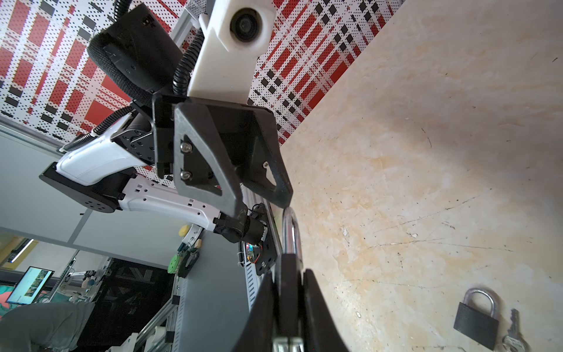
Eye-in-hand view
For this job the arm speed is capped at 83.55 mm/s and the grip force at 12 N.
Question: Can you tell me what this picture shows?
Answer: A tilted view from a robot's wrist shows dark gripper fingers over a worn beige surface with a padlock and keys, with a white and black robot arm and a red, black and white plaid pattern behind.

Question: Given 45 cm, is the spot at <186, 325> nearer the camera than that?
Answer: no

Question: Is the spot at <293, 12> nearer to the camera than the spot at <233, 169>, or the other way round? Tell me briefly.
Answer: The spot at <233, 169>, by the look of it.

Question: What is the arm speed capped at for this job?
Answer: The arm speed is capped at 83.55 mm/s.

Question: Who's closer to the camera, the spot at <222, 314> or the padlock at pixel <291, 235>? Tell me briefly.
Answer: Closer: the padlock at pixel <291, 235>

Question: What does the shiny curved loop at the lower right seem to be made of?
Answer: It seems to be made of metal.

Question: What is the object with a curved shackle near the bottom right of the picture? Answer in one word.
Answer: Padlock

